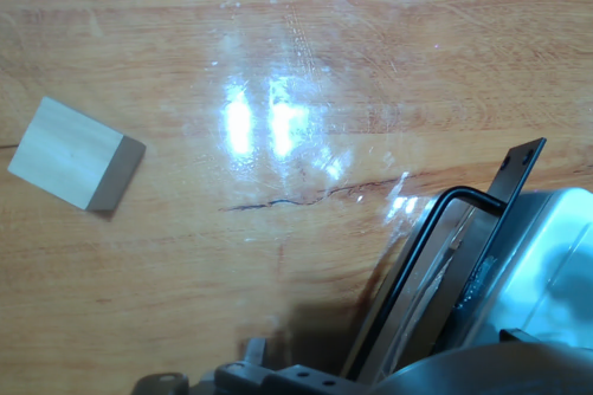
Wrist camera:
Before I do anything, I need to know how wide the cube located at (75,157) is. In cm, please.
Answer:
roughly 7.9 cm
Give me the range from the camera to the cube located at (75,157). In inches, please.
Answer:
About 14.4 in from the camera.
